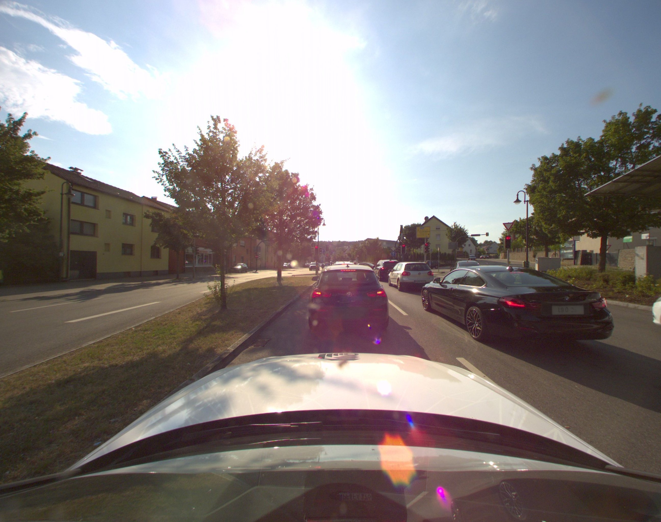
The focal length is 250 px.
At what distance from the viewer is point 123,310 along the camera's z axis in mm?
8049

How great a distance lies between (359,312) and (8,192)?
16.8m

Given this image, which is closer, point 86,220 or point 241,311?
point 241,311

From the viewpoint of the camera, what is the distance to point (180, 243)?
22808 mm

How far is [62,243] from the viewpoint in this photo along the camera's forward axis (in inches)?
673

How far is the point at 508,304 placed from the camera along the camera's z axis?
13.3ft

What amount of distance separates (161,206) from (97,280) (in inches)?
583

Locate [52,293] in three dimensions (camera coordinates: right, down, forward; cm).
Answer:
(-1480, 176, 1295)

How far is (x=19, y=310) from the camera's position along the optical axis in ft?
27.6

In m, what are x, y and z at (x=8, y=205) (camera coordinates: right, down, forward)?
(-14.99, -2.46, 11.36)

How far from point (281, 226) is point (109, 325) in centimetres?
1059

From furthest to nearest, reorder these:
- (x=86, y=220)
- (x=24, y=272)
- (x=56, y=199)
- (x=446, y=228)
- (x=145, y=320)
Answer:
1. (x=446, y=228)
2. (x=86, y=220)
3. (x=56, y=199)
4. (x=24, y=272)
5. (x=145, y=320)

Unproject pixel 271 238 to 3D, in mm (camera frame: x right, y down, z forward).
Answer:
(-4061, -1334, 15758)

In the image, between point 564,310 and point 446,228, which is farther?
point 446,228

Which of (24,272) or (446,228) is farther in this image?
(446,228)

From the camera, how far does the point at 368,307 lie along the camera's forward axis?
4959 mm

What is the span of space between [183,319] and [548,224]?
18.4 m

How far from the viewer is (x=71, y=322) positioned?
641cm

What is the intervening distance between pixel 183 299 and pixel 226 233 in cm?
509

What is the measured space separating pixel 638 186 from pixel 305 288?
1456 centimetres

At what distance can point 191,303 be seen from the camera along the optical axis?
27.8ft

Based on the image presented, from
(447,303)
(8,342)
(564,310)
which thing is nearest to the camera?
(564,310)

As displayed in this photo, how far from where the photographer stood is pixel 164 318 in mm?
6167
